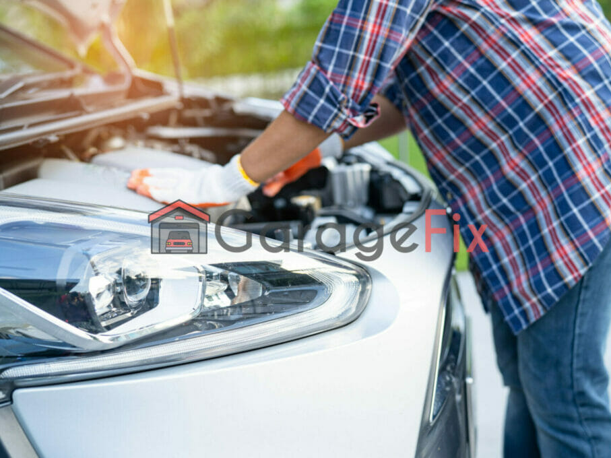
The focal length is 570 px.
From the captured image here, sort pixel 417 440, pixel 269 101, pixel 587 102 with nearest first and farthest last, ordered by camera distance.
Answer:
pixel 417 440
pixel 587 102
pixel 269 101

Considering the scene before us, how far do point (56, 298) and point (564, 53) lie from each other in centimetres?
94

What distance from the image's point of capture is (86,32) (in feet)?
5.99

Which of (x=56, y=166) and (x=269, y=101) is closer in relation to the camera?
(x=56, y=166)

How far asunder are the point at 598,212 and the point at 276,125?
0.62 metres

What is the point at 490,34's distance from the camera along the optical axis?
1018 millimetres

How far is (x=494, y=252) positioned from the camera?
45.4 inches

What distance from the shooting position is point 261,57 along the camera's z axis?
343 inches

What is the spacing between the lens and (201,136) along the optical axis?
72.7 inches

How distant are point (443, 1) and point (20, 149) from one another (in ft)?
3.03

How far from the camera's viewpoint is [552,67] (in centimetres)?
102

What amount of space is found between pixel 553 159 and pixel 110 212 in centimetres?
79

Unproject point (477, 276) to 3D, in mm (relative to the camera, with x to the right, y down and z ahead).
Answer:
(395, 109, 1308)

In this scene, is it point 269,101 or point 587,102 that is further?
point 269,101

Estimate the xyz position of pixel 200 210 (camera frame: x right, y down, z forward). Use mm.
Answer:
(-199, -35, 1091)

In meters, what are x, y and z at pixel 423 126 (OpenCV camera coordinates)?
(0.25, -0.22, 1.21)

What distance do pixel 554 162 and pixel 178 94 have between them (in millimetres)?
1286

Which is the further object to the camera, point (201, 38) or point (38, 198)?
point (201, 38)

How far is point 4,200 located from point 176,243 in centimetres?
27

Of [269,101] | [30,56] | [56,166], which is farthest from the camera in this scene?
[269,101]

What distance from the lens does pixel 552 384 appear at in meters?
1.17

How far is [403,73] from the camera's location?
115 centimetres

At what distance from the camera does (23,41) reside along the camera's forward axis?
6.34 feet
